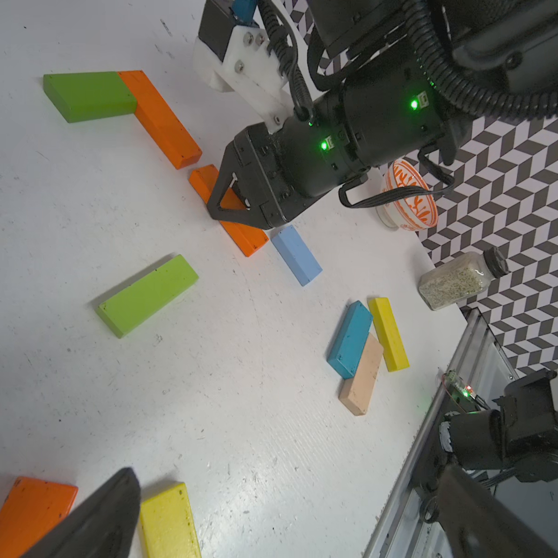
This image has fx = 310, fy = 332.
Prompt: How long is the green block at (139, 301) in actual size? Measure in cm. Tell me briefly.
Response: 7.6 cm, roughly.

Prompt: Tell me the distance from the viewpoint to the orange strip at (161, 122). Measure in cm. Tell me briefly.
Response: That's 29.0 cm.

